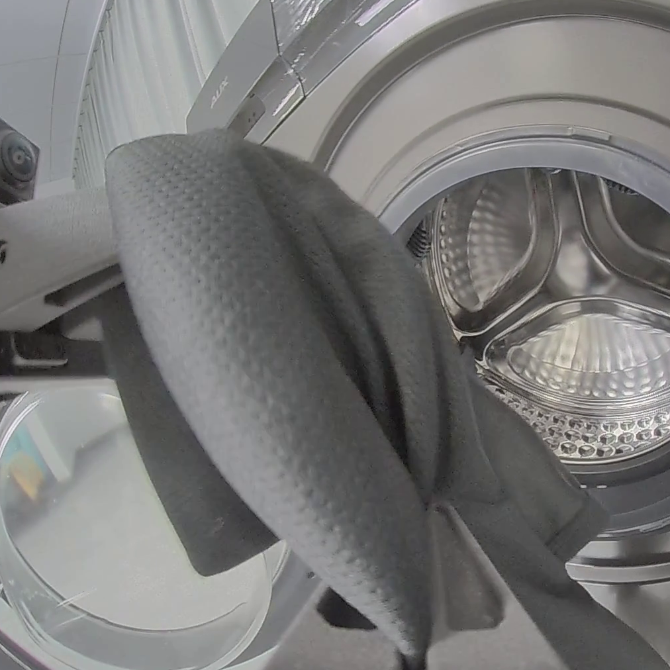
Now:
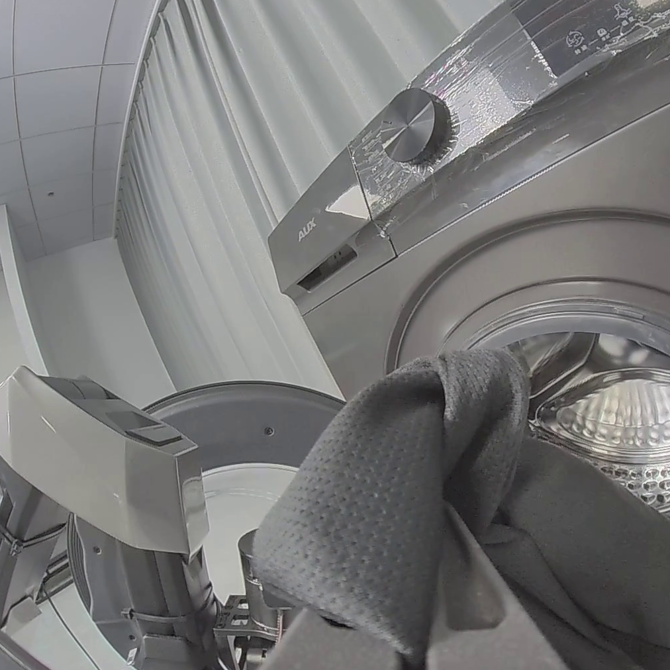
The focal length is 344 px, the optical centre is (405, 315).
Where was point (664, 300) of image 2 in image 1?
[638, 120]
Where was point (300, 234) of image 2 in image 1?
[213, 100]
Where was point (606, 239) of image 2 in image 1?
[556, 39]
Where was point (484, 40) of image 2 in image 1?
out of view
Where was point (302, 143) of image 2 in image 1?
hidden
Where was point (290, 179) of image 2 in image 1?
hidden
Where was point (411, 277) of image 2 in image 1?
[319, 122]
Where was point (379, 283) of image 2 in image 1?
[286, 138]
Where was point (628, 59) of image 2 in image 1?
out of view
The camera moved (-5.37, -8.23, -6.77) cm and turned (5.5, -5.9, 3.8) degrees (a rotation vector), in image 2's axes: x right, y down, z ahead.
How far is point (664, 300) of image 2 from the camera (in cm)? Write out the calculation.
In image 1: (638, 120)
Lens distortion: too large to triangulate
Depth by eye ~ 20.2 cm
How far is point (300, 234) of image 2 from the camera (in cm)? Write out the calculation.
In image 1: (213, 100)
Lens distortion: too large to triangulate
Depth by eye ~ 39.8 cm
